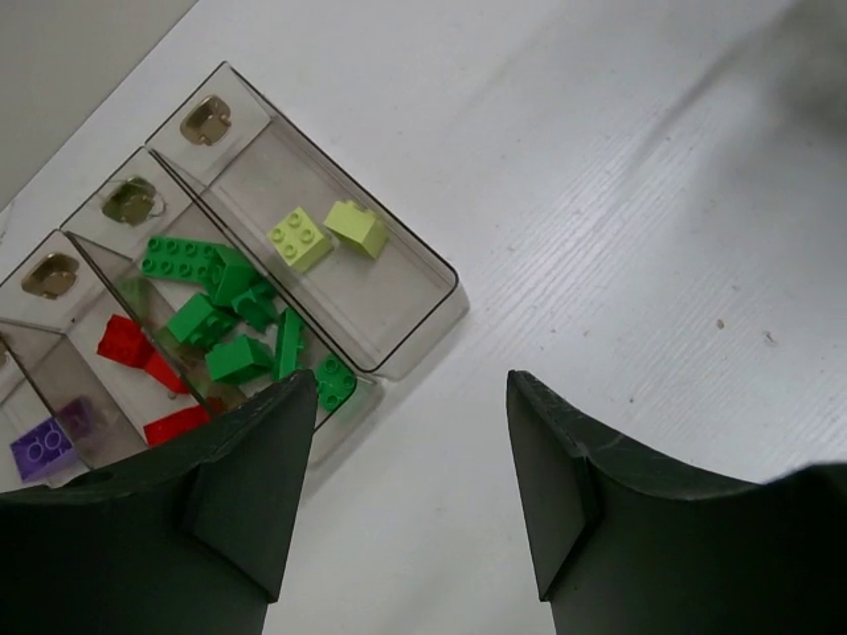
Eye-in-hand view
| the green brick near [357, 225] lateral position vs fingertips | 38 mm to the left |
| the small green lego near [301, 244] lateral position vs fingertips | 80 mm to the left |
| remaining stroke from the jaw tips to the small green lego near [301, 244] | 184 mm |
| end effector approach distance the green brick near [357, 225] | 179 mm |
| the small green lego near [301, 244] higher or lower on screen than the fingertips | higher |
